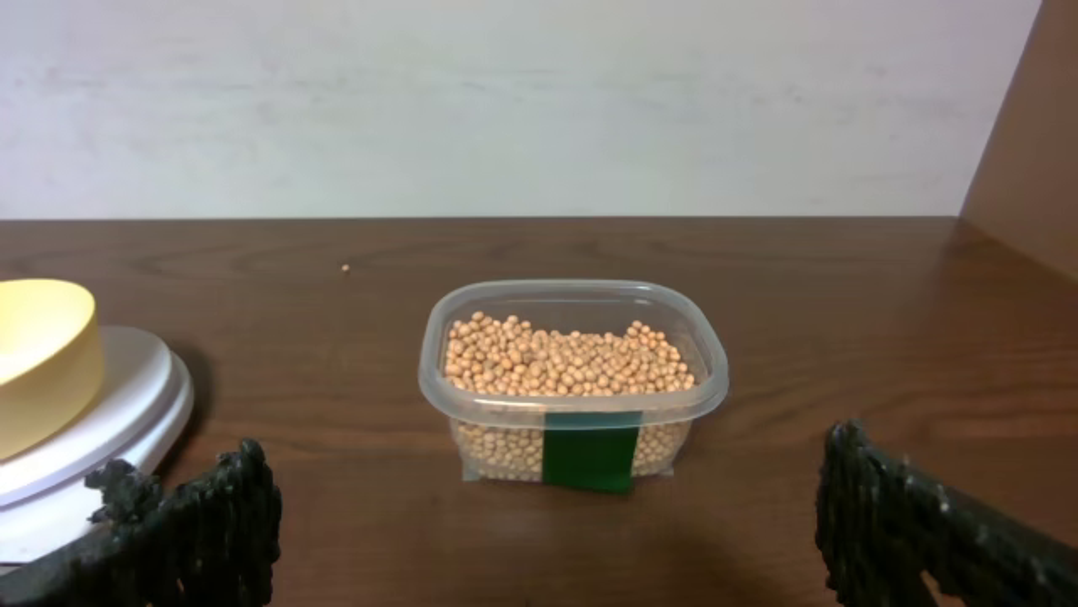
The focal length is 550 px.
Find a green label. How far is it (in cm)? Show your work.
Pixel: (585, 454)
Opposite edges: (545, 444), (634, 453)
Size in pixels = sqrt((634 - 545)**2 + (453 - 444)**2) = 89 px
Actual size ~ 4.5 cm
Depth = focal length * actual size / size in pixels = 550 * 4.5 / 89 = 27.8 cm
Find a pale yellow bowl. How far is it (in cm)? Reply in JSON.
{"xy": [51, 343], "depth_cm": 27.2}
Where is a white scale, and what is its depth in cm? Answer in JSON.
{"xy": [128, 424], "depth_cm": 28.7}
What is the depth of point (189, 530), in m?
0.075
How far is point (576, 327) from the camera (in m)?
0.350
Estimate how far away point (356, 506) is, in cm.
29.0
